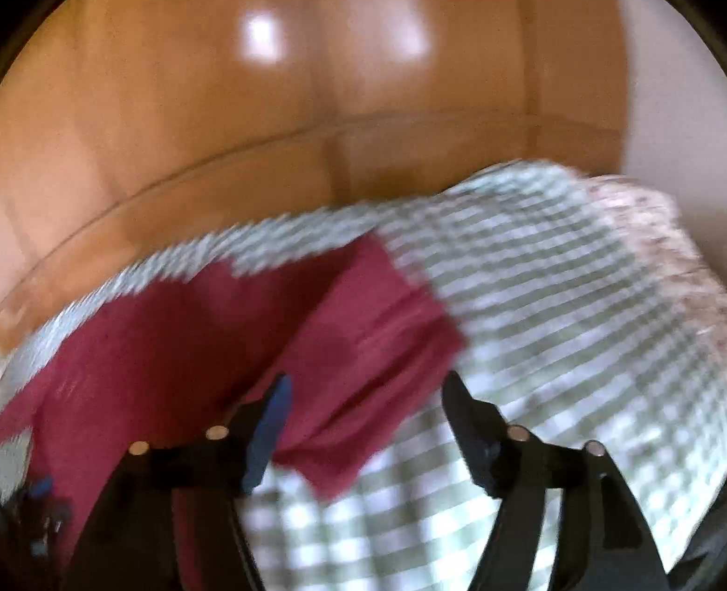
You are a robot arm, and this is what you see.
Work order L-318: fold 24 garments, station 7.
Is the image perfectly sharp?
No, it's somewhat blurry.
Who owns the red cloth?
Can't tell from the photo.
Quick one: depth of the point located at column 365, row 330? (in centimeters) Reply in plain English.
Approximately 26.0 centimetres.
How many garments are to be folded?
The work order calls for 24 garments to be folded.
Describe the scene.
A dark red piece of cloth, possibly a garment, lies on a green and white patterned sheet. Behind it is a curved, shiny wooden panel, and black gripper fingers reach in from the bottom of the view.
